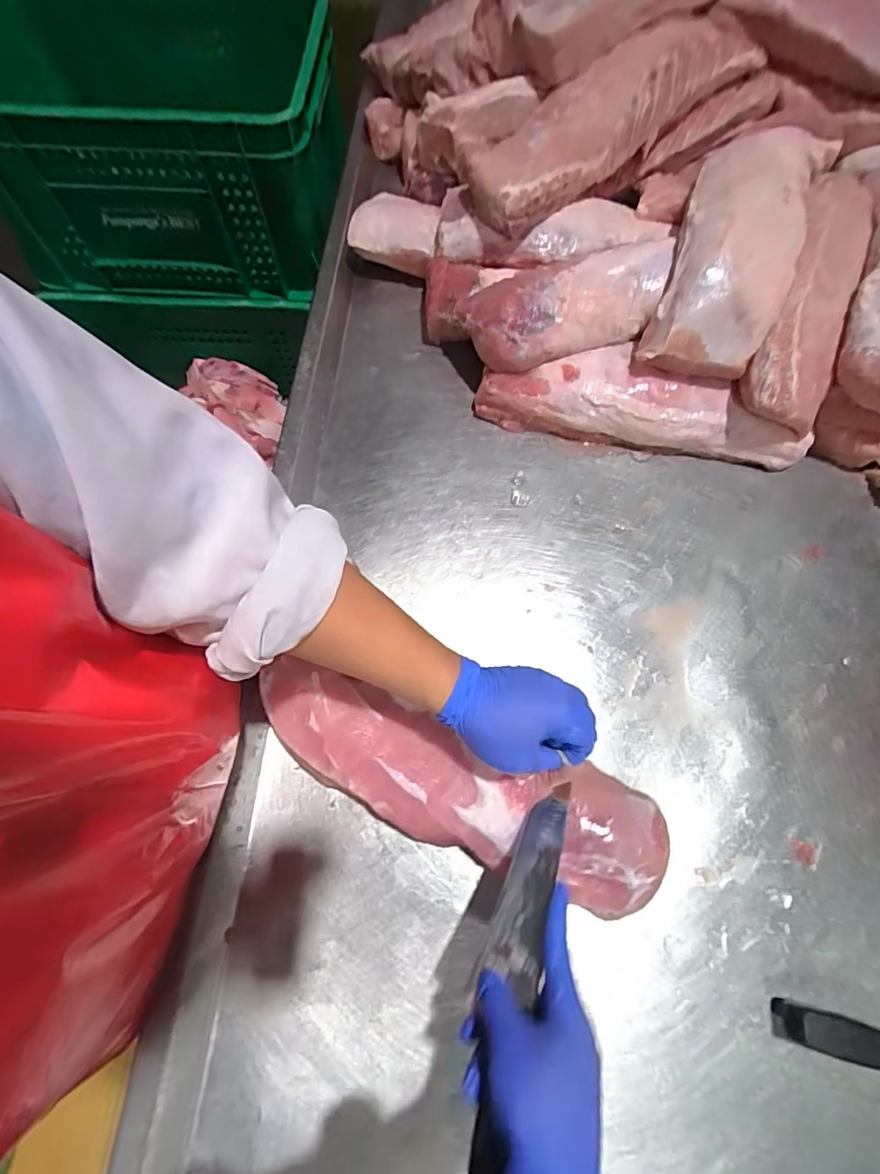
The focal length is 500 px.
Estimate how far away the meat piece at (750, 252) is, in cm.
60.2
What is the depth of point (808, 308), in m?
0.574
